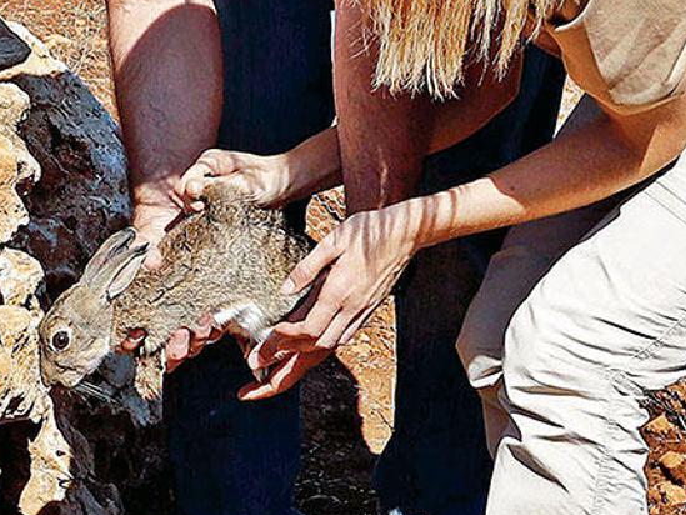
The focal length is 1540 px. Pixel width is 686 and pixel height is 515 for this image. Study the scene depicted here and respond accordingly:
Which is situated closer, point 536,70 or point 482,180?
point 482,180

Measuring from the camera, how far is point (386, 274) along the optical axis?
7.03ft

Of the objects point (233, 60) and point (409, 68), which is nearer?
point (409, 68)

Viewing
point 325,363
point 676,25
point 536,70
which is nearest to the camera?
point 676,25

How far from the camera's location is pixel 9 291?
8.67 feet

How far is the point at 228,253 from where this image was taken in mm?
2381

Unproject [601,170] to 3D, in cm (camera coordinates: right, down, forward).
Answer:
(34, -11, 201)

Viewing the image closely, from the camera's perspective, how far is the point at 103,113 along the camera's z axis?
3.15 m

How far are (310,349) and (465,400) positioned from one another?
538mm

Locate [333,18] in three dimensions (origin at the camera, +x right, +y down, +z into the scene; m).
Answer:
(-0.02, -0.39, 2.50)

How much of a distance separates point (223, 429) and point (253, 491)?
0.41 feet

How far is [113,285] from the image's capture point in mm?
2396

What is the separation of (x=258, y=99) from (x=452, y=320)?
504 mm

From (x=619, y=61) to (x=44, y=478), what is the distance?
1.46 metres

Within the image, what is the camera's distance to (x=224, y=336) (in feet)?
8.43

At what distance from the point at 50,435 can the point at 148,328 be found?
43 centimetres

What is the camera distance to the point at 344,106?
7.21 ft

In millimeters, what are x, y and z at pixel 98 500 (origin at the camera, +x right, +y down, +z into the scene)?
(-476, 473, 2991)

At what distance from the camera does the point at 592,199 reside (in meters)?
2.03

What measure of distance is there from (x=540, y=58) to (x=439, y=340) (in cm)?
53

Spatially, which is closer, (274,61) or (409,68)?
(409,68)

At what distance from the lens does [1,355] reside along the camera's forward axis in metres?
2.38

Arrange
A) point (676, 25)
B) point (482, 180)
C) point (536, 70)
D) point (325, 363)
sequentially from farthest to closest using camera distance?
point (325, 363) → point (536, 70) → point (482, 180) → point (676, 25)
